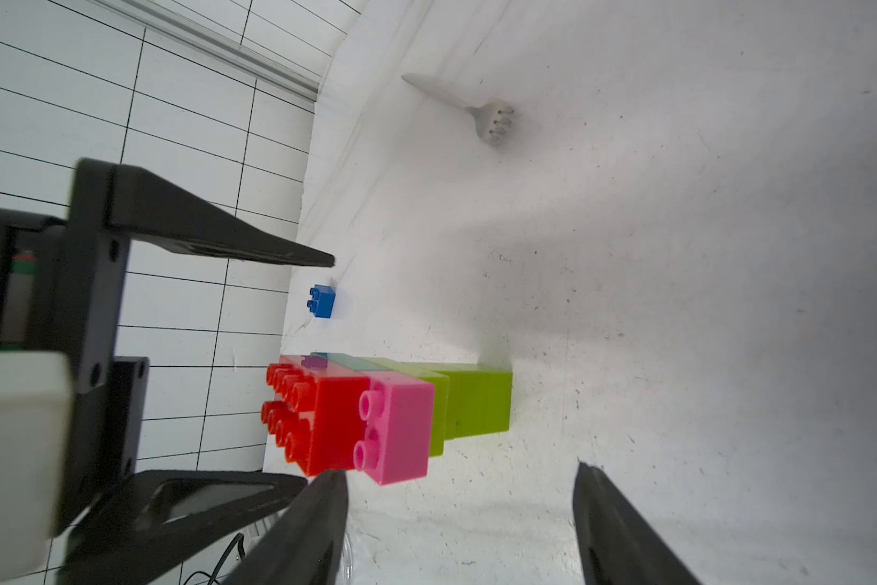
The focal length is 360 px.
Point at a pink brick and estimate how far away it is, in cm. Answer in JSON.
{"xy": [390, 454], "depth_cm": 12.5}
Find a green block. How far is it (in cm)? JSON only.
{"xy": [479, 385], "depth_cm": 19.1}
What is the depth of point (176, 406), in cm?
62.1
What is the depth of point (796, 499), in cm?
11.0
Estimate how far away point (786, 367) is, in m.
0.12
